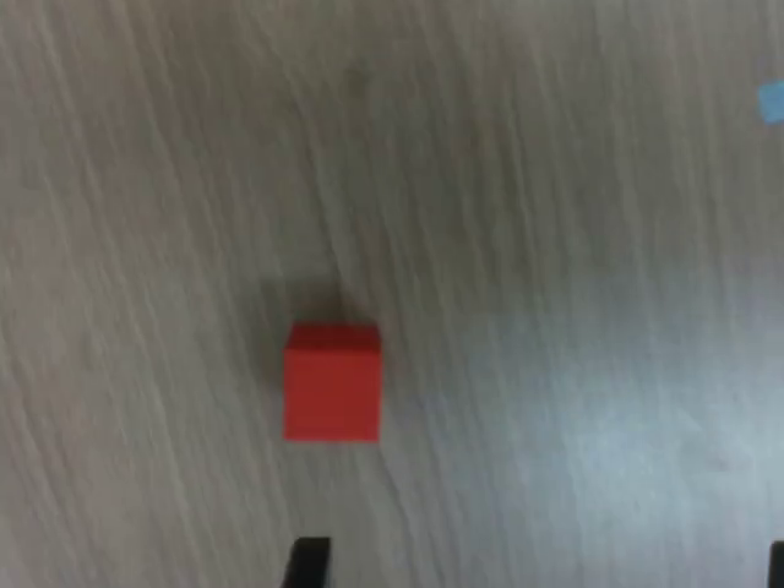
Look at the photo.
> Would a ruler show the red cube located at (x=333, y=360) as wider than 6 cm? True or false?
False
